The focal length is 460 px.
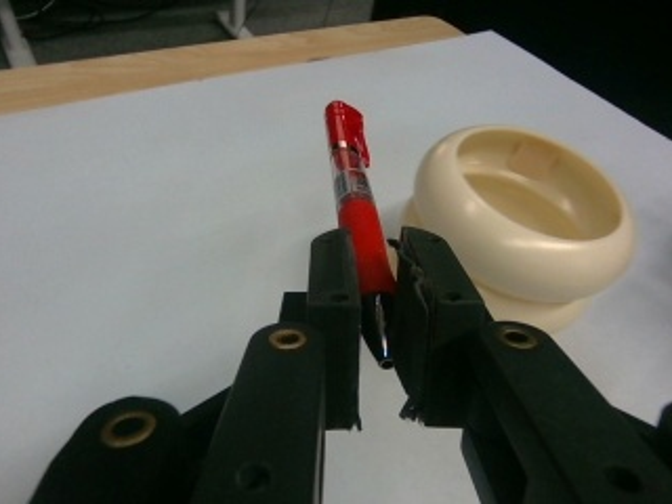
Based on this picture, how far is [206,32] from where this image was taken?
1.797m

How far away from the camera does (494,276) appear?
0.631 ft

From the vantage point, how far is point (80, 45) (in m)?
1.573

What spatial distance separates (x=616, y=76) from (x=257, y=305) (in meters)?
0.779

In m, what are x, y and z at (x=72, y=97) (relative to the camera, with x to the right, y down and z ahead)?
(-0.217, -0.127, 0.370)

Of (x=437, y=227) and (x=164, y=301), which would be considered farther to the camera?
(x=164, y=301)

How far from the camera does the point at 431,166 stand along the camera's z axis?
0.682ft

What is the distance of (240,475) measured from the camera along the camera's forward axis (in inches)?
1.92

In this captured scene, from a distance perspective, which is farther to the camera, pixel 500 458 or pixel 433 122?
pixel 433 122

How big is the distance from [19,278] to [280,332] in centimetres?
22.8

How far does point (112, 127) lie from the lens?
33.1 cm

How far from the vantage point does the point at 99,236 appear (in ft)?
0.870

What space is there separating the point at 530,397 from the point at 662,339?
0.299m

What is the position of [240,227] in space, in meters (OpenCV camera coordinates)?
(-0.061, -0.015, 0.289)

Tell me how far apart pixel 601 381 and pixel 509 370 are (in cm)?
24.2

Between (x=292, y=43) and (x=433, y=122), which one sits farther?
(x=292, y=43)

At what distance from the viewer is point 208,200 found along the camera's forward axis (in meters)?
0.300
